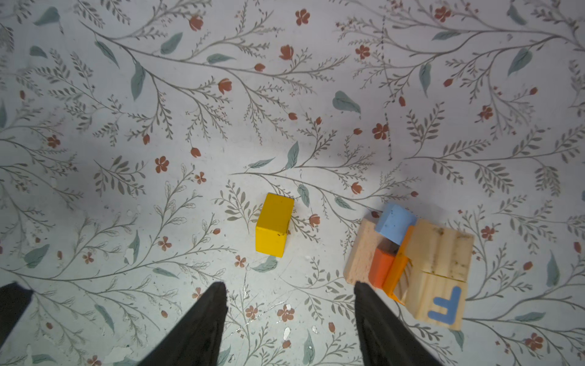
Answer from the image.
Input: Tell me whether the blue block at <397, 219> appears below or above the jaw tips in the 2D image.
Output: The blue block at <397, 219> appears above the jaw tips in the 2D image.
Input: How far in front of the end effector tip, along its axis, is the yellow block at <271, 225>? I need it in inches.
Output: The yellow block at <271, 225> is 3.5 in ahead.
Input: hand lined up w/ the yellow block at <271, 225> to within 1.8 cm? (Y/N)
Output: N
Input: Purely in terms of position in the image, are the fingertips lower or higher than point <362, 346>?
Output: In the image, the fingertips appear higher than point <362, 346>.
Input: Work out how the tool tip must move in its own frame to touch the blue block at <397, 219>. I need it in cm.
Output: Move 9.6 cm right, 2.4 cm down and 8.4 cm forward.
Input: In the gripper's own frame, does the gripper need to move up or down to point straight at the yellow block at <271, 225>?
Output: You'd move down.
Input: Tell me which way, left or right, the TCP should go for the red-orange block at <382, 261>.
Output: Right, as far as I can tell.
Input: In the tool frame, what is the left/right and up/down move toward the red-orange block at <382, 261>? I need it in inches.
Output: It's 3.3 in right and 2.2 in down.
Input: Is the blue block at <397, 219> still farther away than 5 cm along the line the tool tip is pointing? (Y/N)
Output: Y
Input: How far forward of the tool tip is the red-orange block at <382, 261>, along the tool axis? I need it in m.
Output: 0.068 m.
